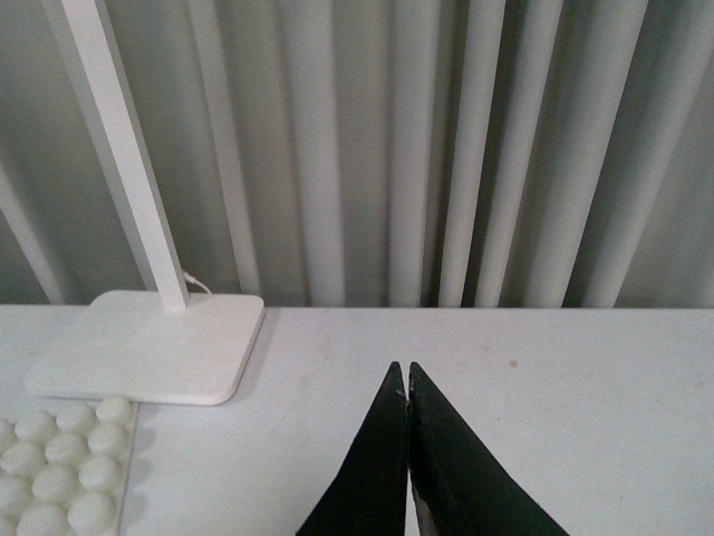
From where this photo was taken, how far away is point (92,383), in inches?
Point (92,383) appears at a camera distance of 16.8 inches.
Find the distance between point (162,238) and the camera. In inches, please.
The camera sees point (162,238) at a depth of 18.3 inches.
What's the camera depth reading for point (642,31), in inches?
Seen from the camera, point (642,31) lies at a depth of 16.5 inches.
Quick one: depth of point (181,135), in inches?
In this image, the depth of point (181,135) is roughly 20.3 inches.
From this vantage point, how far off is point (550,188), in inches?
Point (550,188) lies at roughly 19.1 inches from the camera.
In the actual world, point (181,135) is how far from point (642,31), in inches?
In the real scene, point (181,135) and point (642,31) are separated by 19.3 inches, point to point.
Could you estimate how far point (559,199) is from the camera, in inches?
Seen from the camera, point (559,199) lies at a depth of 18.9 inches.
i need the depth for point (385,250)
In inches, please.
In camera coordinates, point (385,250) has a depth of 23.0 inches.
